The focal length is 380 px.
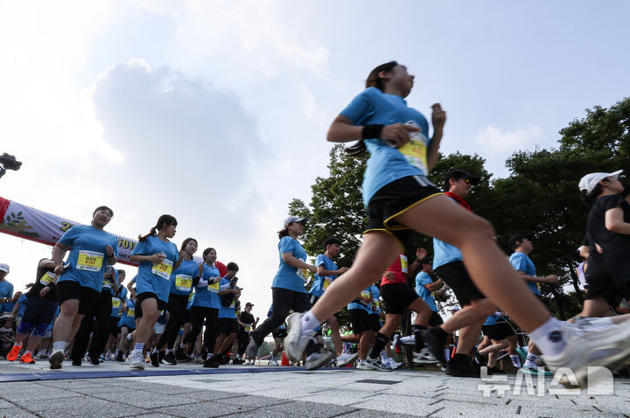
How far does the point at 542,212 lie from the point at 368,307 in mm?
10252

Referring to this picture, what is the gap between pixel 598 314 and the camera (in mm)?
3471

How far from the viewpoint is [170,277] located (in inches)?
224

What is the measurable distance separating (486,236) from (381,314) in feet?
36.9

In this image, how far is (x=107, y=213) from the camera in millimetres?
5609

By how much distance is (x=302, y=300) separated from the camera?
5902 mm

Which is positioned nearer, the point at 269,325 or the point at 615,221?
the point at 615,221

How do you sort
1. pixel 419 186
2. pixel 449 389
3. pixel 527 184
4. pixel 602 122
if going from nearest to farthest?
pixel 419 186 → pixel 449 389 → pixel 527 184 → pixel 602 122

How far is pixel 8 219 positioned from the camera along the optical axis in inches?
481

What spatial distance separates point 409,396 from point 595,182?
8.61 ft

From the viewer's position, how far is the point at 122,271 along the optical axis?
33.0 ft

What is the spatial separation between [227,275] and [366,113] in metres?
7.05

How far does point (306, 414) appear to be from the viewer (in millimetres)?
1652

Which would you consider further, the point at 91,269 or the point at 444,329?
the point at 91,269

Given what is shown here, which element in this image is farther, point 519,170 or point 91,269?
point 519,170

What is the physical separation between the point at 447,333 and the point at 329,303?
1.61m

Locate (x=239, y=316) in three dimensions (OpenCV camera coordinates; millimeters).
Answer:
(-2694, 3815, 13664)

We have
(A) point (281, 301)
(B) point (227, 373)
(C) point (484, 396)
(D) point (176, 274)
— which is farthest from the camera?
(D) point (176, 274)

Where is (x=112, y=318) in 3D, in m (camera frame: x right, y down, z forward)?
(-5.21, 2.83, 9.88)

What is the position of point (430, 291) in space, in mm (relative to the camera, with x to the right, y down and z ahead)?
(2265, 1615, 7500)

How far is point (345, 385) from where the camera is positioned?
3.05 metres

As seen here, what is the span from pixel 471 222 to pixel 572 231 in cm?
1521

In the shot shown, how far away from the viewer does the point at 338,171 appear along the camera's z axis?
69.8ft
